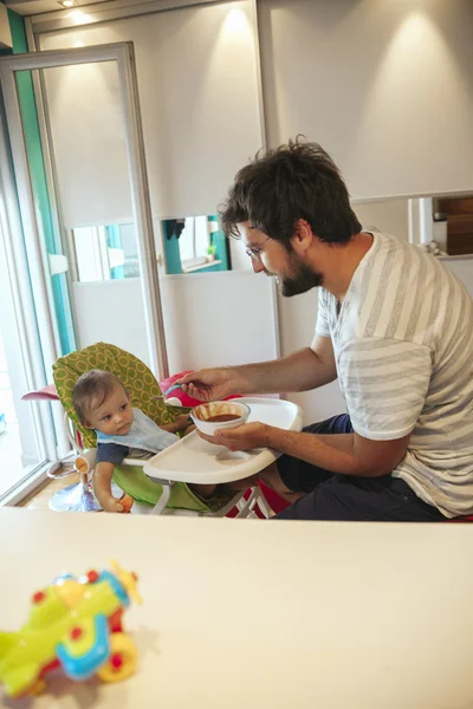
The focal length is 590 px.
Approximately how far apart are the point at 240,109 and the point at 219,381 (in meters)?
1.68

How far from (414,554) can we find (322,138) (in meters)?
2.44

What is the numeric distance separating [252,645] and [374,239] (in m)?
1.00

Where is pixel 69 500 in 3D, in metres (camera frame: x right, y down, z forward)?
(-0.82, 0.71, 2.85)

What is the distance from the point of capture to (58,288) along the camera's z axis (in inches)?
127

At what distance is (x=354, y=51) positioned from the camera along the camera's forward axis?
277cm

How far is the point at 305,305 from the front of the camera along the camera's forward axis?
3084 mm

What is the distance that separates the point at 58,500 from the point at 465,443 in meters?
2.14

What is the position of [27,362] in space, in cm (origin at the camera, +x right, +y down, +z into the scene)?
(-114, 4, 319)

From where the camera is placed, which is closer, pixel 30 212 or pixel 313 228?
pixel 313 228

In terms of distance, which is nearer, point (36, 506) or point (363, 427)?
point (363, 427)

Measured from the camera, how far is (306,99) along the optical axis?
2.85 meters

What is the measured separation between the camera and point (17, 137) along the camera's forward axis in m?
2.92

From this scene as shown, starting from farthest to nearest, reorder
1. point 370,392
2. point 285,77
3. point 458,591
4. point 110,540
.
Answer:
point 285,77, point 370,392, point 110,540, point 458,591

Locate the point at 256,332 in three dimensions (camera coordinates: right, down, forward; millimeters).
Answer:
(105, -117, 3143)

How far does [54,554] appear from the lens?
2.99 feet

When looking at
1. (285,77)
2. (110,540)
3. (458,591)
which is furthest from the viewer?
(285,77)

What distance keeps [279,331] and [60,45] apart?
6.16 feet

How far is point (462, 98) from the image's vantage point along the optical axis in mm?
2748

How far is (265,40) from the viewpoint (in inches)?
111

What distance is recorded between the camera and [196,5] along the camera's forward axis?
283 centimetres

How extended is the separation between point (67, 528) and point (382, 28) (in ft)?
8.85
